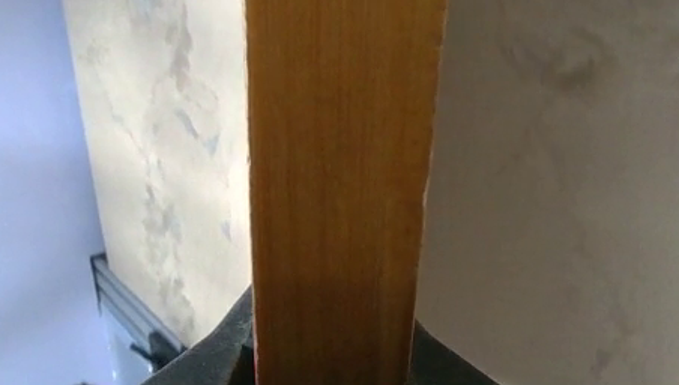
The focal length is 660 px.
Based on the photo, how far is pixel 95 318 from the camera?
91.0 centimetres

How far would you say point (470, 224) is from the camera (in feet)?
1.060

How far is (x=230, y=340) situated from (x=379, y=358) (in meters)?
0.028

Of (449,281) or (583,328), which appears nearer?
(583,328)

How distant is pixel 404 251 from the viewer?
8.0cm

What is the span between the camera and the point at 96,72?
69.4cm

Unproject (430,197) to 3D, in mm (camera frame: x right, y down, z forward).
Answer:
(47, 3, 342)

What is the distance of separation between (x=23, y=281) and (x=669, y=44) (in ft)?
2.668

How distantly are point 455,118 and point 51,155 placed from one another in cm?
64.3

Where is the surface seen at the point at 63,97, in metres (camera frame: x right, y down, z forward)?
(-0.337, -0.116, 0.796)

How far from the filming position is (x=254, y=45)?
2.81 inches

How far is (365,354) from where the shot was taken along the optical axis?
85 millimetres

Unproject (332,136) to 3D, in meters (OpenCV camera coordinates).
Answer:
(-0.001, -0.006, 0.074)

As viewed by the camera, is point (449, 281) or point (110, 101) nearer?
point (449, 281)

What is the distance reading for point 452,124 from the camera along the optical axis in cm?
31.7

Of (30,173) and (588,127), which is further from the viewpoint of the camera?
(30,173)

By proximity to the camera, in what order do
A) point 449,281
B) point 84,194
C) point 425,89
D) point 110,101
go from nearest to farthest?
point 425,89, point 449,281, point 110,101, point 84,194

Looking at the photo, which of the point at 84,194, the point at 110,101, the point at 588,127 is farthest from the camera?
the point at 84,194

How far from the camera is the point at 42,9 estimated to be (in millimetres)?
752

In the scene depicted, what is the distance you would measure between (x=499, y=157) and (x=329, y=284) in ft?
0.761

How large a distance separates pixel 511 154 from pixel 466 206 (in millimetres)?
40

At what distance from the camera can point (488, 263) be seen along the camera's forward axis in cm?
32.0

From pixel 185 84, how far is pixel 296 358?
0.477 metres
